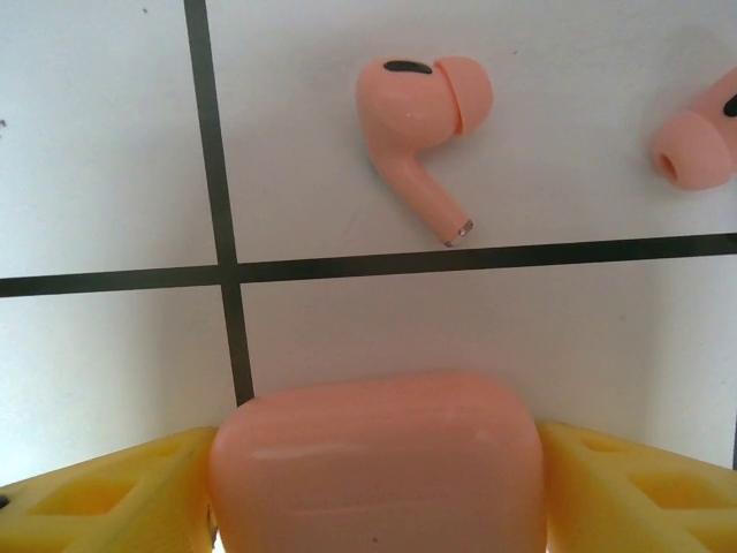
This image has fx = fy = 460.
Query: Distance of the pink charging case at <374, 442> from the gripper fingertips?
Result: Approximately 1in.
